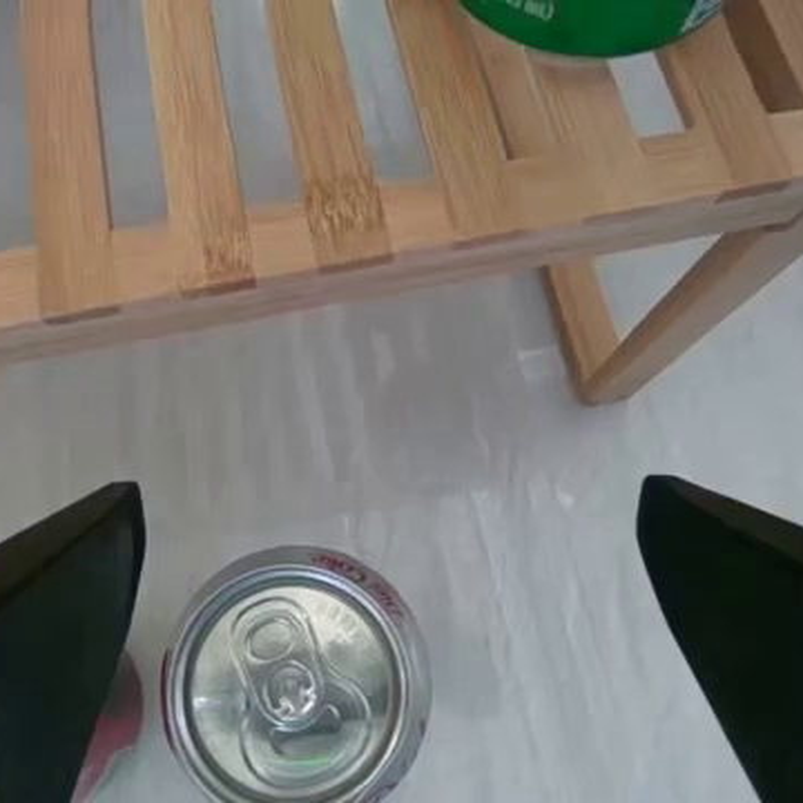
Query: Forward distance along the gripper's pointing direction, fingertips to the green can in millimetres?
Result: Around 61 mm.
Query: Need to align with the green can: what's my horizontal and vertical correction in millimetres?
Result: 47 mm to the right and 73 mm up.
